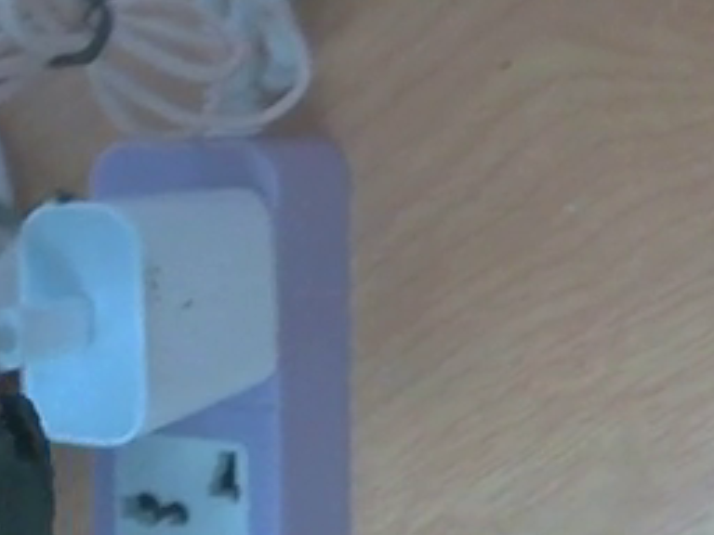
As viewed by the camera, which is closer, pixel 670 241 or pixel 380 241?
pixel 670 241

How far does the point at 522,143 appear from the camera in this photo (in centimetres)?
23.8

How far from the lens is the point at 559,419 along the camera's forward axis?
24.2cm

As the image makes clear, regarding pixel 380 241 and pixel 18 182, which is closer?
pixel 380 241

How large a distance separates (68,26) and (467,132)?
9.4 cm

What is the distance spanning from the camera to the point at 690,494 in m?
0.230

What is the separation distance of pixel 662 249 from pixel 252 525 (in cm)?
10.3

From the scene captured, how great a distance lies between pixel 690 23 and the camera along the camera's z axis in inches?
8.57

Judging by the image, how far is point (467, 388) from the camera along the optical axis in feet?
0.823

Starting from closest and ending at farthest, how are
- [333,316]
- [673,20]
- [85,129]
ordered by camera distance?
[673,20], [333,316], [85,129]

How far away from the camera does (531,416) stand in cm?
24.4

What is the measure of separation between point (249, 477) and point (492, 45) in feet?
0.346

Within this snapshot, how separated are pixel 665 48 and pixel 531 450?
9.2 centimetres

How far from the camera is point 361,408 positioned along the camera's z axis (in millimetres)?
264

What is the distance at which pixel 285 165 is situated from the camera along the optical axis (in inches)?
9.30

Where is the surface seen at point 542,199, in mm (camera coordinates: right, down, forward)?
(41, -15, 237)

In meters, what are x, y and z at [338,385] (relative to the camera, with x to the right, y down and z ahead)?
(-0.003, 0.026, 0.260)

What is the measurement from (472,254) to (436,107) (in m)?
0.034

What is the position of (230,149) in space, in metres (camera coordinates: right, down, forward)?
(-0.026, -0.025, 0.237)

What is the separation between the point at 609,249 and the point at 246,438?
0.086 metres

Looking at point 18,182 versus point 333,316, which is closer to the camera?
point 333,316

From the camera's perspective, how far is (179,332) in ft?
0.675

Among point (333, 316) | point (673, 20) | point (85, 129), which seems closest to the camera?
point (673, 20)
